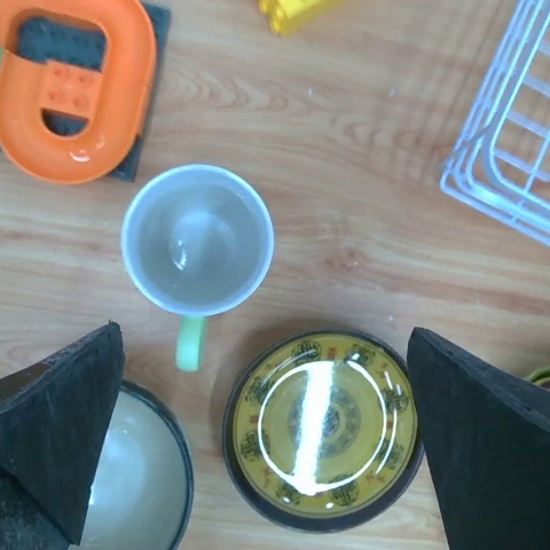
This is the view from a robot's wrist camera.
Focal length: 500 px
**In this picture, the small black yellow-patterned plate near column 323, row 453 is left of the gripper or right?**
Right.

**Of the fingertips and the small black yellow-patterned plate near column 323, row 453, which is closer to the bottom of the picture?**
The small black yellow-patterned plate near column 323, row 453.

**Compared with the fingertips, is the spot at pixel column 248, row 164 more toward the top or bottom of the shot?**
Top.

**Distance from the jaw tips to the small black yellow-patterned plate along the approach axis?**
0.051 m.

